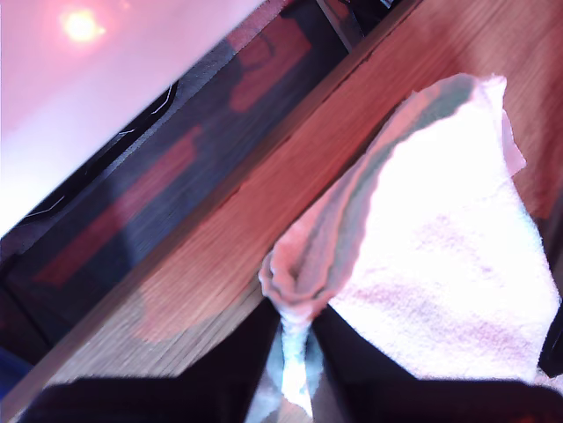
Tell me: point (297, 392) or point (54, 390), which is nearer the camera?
point (54, 390)
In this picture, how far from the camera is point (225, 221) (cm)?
12.5 cm
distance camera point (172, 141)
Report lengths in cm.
92.7 cm
